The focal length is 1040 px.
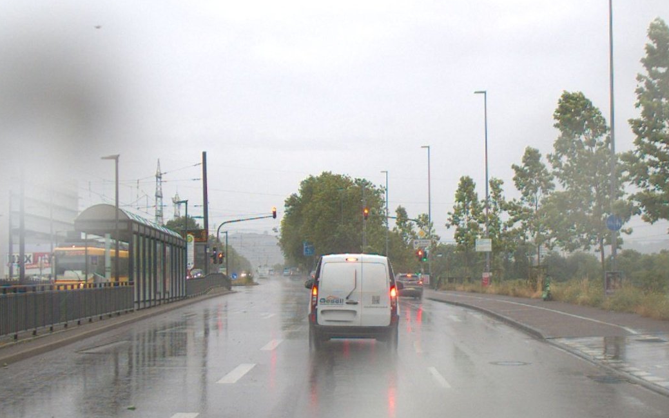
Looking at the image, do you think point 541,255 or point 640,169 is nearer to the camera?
point 640,169

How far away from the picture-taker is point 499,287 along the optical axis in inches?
2445

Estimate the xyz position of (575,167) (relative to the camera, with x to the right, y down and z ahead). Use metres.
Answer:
(10.57, -1.74, 45.44)

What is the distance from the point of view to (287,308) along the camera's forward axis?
19.3 metres

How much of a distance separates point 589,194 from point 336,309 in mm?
25476

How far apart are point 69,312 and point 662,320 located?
1499cm

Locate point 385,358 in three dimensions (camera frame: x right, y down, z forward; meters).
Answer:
(0.94, 2.63, 19.10)

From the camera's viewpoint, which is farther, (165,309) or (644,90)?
(165,309)

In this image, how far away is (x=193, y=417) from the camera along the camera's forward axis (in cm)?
1071

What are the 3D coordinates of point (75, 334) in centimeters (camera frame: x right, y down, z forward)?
(-555, 257, 2248)

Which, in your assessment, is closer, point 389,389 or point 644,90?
point 389,389

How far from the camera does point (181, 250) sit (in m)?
47.5

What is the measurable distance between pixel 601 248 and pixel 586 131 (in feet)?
15.5

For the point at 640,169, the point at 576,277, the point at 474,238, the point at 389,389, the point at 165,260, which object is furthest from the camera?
the point at 474,238

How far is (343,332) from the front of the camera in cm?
1912

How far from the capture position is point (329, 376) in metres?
19.1

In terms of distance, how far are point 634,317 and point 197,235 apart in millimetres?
39889

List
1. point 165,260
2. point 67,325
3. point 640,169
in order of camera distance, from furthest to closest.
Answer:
1. point 165,260
2. point 640,169
3. point 67,325

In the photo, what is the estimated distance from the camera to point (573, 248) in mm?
43614

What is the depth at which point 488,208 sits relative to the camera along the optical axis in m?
70.3

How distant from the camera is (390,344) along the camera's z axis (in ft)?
64.4

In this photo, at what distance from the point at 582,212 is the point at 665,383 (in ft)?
101

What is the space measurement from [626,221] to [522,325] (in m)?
9.81
